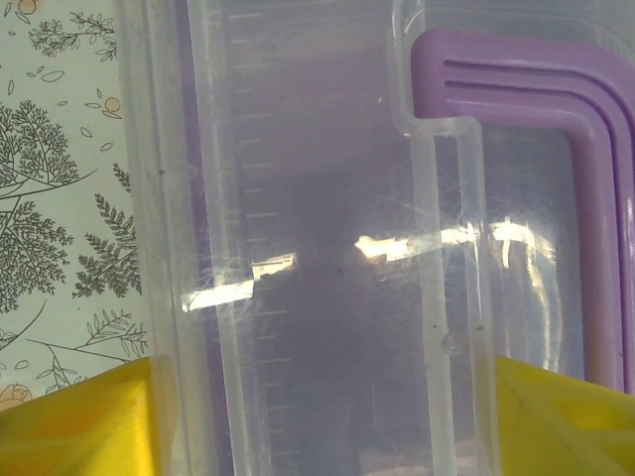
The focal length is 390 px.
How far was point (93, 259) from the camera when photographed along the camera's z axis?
0.648ft

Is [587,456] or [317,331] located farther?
[317,331]

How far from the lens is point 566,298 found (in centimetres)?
22.6

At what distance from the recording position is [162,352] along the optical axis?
0.200 meters

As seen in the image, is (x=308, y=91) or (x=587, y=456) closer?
(x=587, y=456)

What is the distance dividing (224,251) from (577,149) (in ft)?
0.681

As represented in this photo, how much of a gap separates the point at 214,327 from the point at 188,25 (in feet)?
0.516

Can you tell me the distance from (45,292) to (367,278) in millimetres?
168

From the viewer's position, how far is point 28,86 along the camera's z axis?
19.1 cm

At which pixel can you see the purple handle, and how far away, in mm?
(595, 198), 218 mm

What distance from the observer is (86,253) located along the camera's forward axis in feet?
0.647

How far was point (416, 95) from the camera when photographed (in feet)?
0.677

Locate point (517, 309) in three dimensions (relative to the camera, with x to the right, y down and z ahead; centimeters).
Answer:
(11.3, 4.1, 22.1)

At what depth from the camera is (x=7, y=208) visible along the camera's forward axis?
193mm

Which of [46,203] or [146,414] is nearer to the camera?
[146,414]

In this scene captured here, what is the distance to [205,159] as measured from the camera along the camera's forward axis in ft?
0.662

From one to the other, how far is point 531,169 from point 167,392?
22.2 centimetres

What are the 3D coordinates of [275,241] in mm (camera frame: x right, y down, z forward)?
(-24, 2, 206)

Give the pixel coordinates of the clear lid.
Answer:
(317, 198)
